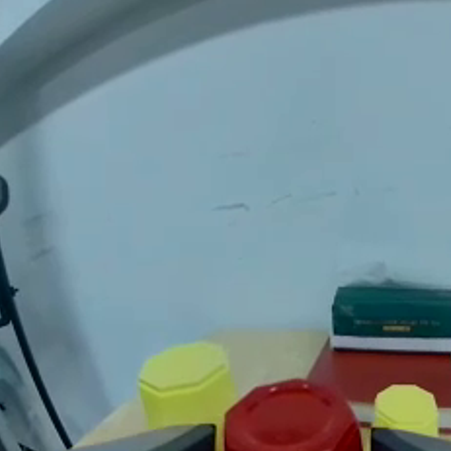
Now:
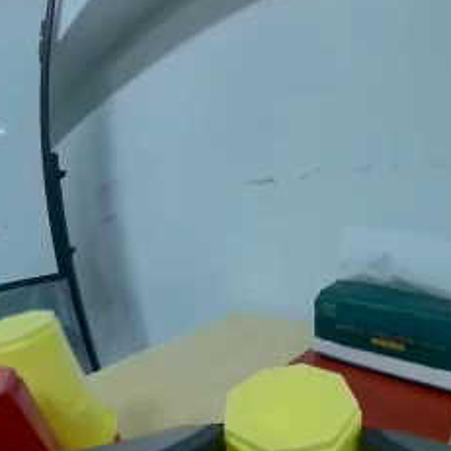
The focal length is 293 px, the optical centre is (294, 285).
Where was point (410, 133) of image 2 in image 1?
[368, 164]
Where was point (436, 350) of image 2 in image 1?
[433, 325]
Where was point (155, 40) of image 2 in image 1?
[98, 61]
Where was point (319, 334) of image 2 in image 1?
[337, 332]
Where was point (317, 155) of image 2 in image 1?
[286, 182]
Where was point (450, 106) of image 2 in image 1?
[398, 142]
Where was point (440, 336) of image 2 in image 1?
[434, 315]
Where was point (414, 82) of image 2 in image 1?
[370, 122]
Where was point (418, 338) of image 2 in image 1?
[419, 319]
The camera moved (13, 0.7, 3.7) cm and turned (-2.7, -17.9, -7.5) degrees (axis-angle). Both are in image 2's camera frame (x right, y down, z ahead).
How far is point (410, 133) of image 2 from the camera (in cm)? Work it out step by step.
Same point in image 1: (368, 164)
Lens distortion: too large to triangulate
Estimated depth ≈ 35.9 cm
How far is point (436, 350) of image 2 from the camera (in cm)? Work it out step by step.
Same point in image 1: (433, 325)
Lens distortion: too large to triangulate
Estimated depth ≈ 22.9 cm
